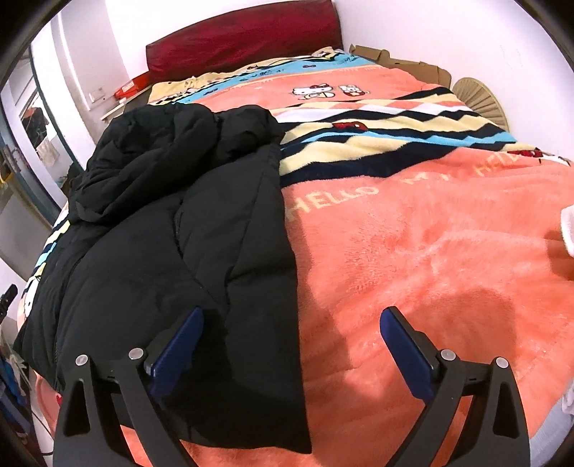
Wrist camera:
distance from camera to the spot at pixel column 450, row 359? about 60 millimetres
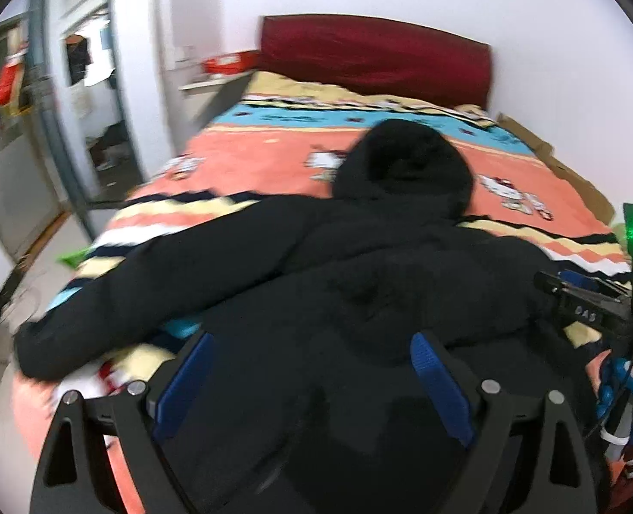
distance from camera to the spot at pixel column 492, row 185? about 671 millimetres
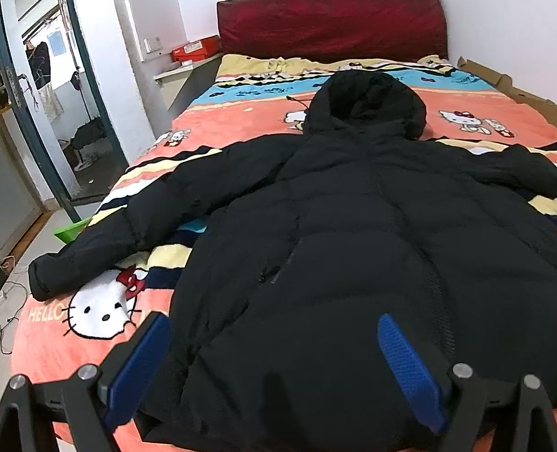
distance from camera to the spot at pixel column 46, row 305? about 324 millimetres
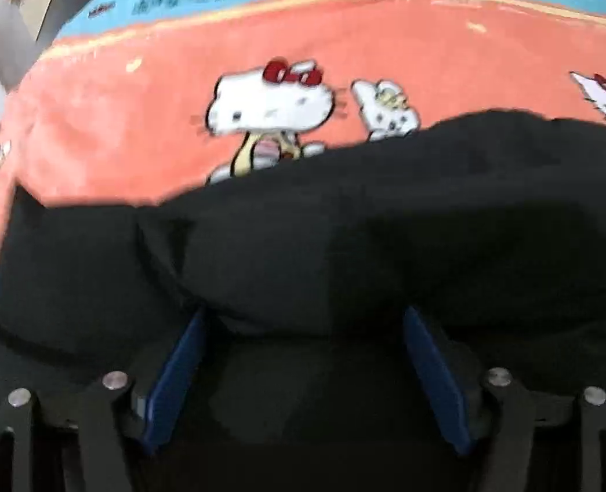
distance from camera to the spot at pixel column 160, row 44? about 467 millimetres
